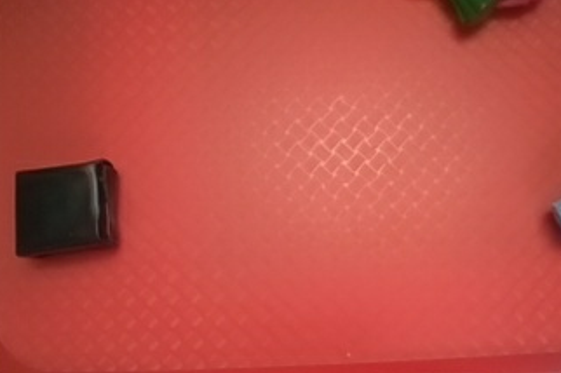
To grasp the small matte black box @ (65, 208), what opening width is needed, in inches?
Approx. 1.9 in.

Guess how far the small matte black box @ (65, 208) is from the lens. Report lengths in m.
Approx. 0.271 m.

